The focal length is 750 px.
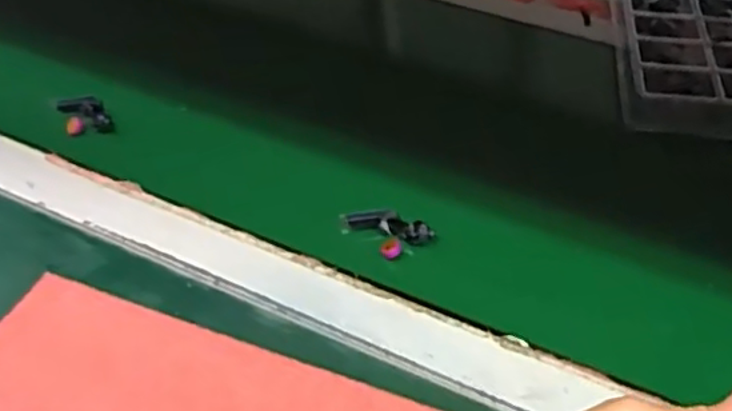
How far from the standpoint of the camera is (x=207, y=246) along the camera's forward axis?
0.494m

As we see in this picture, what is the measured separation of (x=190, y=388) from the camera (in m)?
0.427

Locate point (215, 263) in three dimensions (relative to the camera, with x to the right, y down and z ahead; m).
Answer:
(-0.091, 0.034, 0.484)

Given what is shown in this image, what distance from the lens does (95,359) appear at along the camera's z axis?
43.9cm

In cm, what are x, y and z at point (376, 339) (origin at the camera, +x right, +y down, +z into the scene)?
(0.8, 7.4, 43.4)

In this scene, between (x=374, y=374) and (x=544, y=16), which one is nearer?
(x=374, y=374)

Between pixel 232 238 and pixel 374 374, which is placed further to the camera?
pixel 232 238

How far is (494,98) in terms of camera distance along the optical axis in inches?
52.72

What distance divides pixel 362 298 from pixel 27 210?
0.781 ft

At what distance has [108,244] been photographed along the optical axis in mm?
504

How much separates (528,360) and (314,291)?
0.435 feet

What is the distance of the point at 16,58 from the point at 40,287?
257 millimetres

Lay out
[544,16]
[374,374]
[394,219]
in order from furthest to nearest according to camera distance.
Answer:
[544,16], [394,219], [374,374]

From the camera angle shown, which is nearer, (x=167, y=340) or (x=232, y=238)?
(x=167, y=340)

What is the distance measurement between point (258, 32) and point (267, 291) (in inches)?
36.69

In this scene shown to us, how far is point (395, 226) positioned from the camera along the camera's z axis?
1.562ft

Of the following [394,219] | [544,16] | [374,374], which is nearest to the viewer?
[374,374]

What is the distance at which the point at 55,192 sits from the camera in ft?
1.765

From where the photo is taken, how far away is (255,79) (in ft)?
4.680

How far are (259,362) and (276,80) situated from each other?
105.8cm

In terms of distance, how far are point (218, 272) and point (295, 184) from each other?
0.367 ft

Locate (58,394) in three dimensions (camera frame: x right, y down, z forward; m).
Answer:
(-0.160, 0.098, 0.429)

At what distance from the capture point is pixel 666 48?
1.827 feet
